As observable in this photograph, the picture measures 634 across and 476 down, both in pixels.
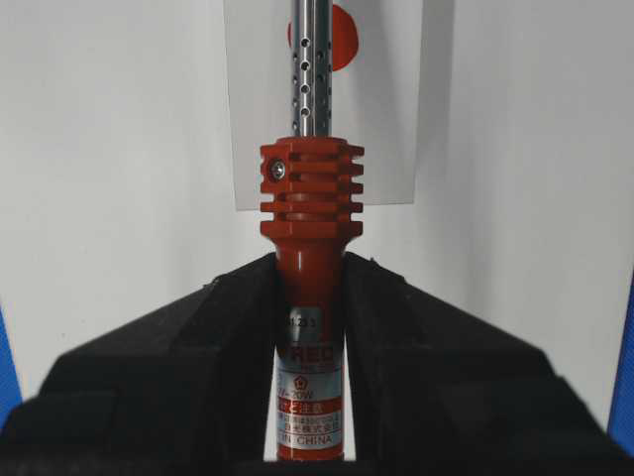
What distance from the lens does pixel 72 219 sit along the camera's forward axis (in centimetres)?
21.4

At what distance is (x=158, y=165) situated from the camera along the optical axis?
0.686 feet

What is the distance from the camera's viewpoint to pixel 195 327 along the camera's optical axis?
0.094m

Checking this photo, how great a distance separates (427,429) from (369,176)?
133mm

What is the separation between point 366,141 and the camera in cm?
19.3

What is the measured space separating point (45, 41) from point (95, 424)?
0.525 feet

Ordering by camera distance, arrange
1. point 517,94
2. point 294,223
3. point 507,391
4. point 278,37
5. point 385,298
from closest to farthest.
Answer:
1. point 507,391
2. point 385,298
3. point 294,223
4. point 278,37
5. point 517,94

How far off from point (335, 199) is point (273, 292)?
0.082ft

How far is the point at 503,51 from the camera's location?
203mm

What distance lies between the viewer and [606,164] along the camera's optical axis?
218mm

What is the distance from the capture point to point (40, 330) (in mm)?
228

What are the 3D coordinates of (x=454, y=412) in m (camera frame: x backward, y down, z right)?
(-0.072, 0.018, 0.016)

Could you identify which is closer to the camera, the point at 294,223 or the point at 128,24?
the point at 294,223

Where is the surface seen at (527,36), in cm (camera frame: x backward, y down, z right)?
(-20.1, -6.6, 6.7)

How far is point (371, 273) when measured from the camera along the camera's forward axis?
0.131m

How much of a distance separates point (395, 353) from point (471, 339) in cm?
1.2

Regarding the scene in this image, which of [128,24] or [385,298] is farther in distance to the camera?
[128,24]
